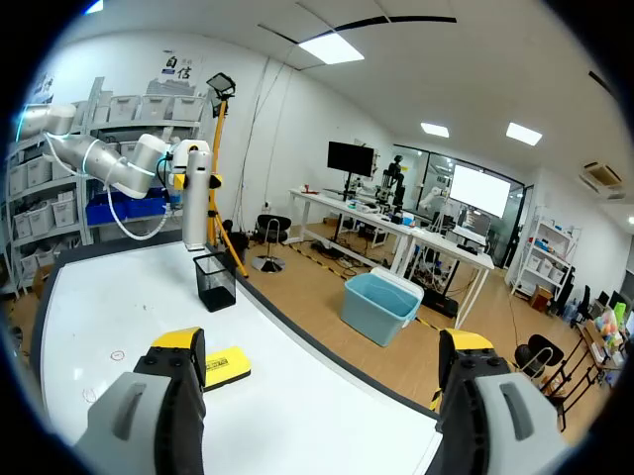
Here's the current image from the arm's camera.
Question: Roughly how far is the spot at pixel <361, 402> from the spot at pixel <318, 293> in the actual scene? [meters] Format: JSON
Answer: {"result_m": 1.67}

Question: i need the depth for the spot at pixel <361, 402>
[meters] Format: JSON
Answer: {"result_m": 0.25}

Question: Please tell me whether the spot at pixel <447, 269> or the spot at pixel <197, 355> is farther from the camera. Format: JSON
Answer: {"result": "spot at pixel <447, 269>"}

Question: Who is nearer to the camera, the spot at pixel <239, 255> or the spot at pixel <308, 86>? Format: JSON
Answer: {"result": "spot at pixel <239, 255>"}

Question: Ranking the spot at pixel <318, 293> and the spot at pixel <446, 204> by distance from the camera, which comes out farther? Format: JSON
Answer: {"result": "spot at pixel <446, 204>"}

